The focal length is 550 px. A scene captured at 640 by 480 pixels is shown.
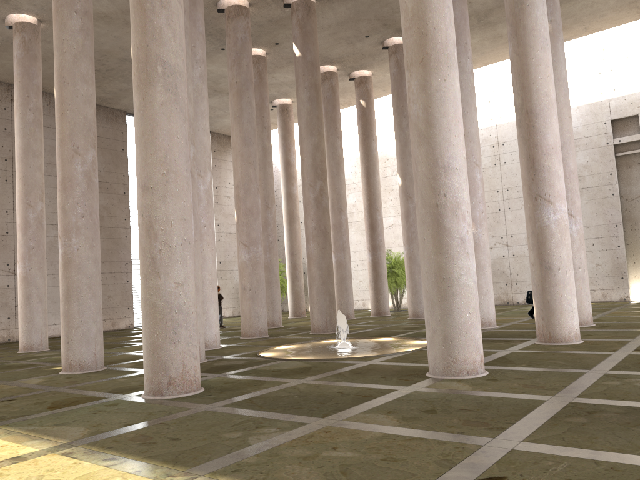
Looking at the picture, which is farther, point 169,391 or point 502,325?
point 502,325

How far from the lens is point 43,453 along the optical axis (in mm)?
5261

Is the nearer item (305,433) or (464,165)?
(305,433)

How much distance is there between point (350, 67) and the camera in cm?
2341

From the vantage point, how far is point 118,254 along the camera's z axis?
25.9 m

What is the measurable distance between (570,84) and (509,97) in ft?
8.44

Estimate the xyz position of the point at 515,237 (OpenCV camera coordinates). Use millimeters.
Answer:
(8724, -98, 24758)

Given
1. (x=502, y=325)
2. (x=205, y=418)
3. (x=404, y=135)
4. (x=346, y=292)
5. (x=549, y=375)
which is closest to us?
(x=205, y=418)

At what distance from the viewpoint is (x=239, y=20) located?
17.2 meters

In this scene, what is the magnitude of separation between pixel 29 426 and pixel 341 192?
17.3m

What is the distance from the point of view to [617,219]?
22.3 metres

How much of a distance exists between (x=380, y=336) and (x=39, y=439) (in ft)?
32.1

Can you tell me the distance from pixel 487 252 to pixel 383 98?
16.4 m

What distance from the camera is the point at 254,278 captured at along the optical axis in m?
16.6

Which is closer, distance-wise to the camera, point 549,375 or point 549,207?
point 549,375

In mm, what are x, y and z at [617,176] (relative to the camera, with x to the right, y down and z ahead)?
(12090, -2575, 22500)

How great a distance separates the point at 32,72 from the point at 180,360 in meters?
13.8

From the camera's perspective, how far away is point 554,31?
14240mm

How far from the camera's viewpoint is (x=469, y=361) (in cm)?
777

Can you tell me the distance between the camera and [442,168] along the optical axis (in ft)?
26.2

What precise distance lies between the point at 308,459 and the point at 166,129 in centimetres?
533

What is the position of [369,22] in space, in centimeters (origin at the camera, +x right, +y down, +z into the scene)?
(175, -763, 1947)

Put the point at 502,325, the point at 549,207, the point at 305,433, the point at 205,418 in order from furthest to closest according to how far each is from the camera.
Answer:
the point at 502,325 > the point at 549,207 > the point at 205,418 > the point at 305,433
